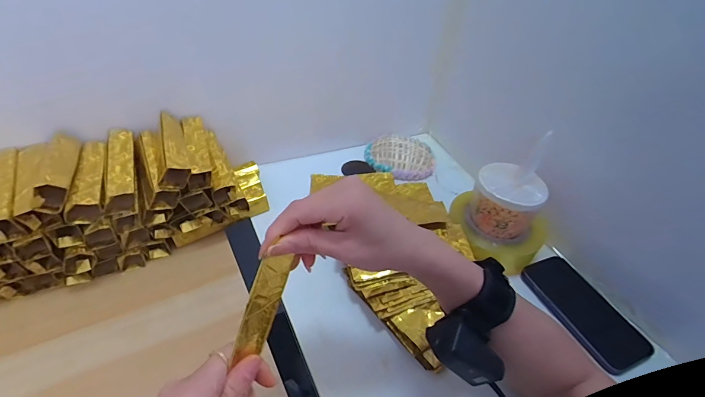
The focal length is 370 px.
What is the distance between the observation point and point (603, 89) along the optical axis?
308 millimetres

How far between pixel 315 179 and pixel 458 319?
378mm

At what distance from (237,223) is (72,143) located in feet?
0.71

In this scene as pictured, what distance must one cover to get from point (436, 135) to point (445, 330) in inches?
20.34

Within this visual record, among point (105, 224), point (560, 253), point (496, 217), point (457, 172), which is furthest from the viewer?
point (457, 172)

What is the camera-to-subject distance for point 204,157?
1.525ft

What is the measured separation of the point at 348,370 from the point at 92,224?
32.2 centimetres

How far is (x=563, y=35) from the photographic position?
1.049 feet

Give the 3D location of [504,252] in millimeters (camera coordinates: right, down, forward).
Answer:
(197, 69, 484)

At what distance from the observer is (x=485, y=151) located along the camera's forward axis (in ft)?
1.98

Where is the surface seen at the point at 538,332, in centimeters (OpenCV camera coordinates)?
(17.0, 12.2, 34.3)

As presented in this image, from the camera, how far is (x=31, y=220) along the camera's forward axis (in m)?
0.39

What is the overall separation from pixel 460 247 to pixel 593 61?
24.3 cm

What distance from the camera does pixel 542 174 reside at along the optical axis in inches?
20.62

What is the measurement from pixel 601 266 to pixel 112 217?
661 millimetres

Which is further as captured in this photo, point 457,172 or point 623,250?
point 457,172

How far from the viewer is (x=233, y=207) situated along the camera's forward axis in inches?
19.95

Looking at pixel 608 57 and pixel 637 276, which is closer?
pixel 608 57

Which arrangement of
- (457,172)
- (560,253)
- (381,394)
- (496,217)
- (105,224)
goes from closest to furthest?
(381,394) → (105,224) → (496,217) → (560,253) → (457,172)

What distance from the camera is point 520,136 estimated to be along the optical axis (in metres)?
0.51

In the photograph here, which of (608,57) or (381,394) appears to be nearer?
(608,57)

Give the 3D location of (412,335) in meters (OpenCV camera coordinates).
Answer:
(0.064, 0.147, 0.402)

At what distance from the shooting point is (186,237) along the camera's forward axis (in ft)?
1.64
